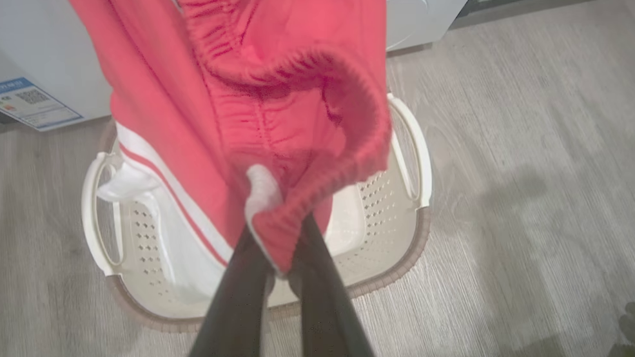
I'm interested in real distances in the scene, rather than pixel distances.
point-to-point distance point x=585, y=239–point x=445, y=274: 0.219 metres.
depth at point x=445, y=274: 0.442 metres.
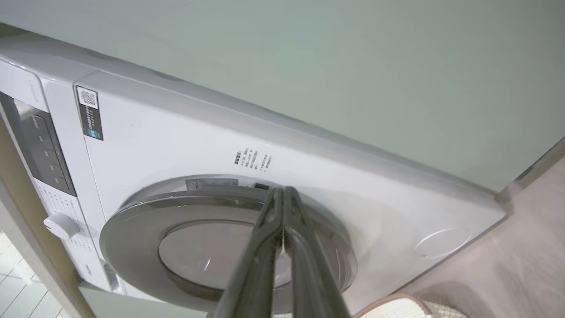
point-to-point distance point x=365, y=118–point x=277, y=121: 0.115 metres.
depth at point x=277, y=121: 0.290 metres.
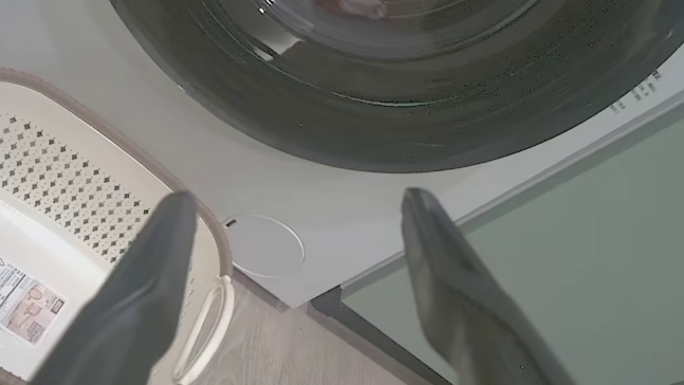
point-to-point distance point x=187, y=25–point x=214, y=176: 0.200 metres.
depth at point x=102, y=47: 0.507 metres.
